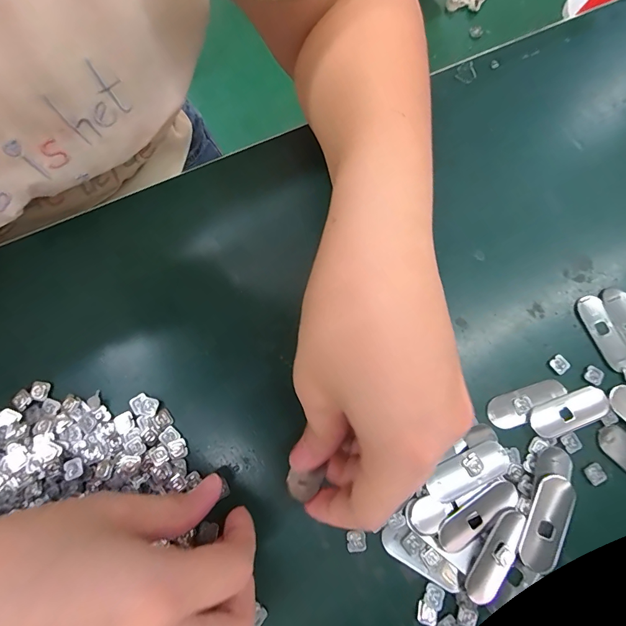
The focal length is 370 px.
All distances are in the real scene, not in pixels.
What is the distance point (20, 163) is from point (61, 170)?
0.020 m

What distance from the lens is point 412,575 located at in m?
0.201

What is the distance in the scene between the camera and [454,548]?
0.201 meters

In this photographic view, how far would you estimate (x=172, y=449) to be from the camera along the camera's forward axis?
0.213 m

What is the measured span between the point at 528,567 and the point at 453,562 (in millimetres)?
41

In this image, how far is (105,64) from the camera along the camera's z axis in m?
0.194

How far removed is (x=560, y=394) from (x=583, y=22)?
29.4 cm

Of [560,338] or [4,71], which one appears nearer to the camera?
[4,71]

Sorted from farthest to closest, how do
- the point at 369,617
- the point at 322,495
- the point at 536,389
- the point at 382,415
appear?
the point at 536,389 > the point at 369,617 > the point at 322,495 > the point at 382,415

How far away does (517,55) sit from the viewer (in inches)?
11.44

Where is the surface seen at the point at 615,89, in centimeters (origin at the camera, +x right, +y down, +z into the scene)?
(23.3, -17.2, 28.9)

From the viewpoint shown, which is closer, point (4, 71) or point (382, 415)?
point (382, 415)

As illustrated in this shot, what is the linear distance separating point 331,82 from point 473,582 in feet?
0.900

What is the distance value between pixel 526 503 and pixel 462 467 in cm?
3.9

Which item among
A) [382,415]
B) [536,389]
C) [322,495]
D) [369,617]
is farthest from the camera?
[536,389]

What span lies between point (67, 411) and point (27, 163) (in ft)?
0.466

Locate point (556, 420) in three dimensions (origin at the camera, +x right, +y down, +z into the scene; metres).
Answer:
(0.143, 0.063, 0.221)

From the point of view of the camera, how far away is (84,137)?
0.215 meters

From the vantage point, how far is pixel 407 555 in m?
0.202

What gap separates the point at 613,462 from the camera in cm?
21.8

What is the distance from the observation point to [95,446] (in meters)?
0.211

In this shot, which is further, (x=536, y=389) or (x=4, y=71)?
(x=536, y=389)

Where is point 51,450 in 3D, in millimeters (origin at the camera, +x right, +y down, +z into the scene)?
(-144, 76, 206)
